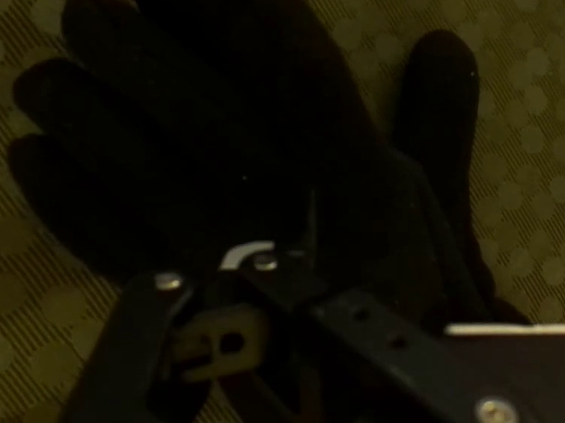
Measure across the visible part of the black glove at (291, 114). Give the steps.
Actual size ≈ 16.4 cm
Opposite edges: (17, 80), (472, 138)
Size in the image = sqrt((472 - 17)^2 + (138 - 80)^2) = 459 px
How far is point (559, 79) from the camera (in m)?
0.282
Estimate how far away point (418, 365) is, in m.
0.078
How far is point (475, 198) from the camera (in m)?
0.259
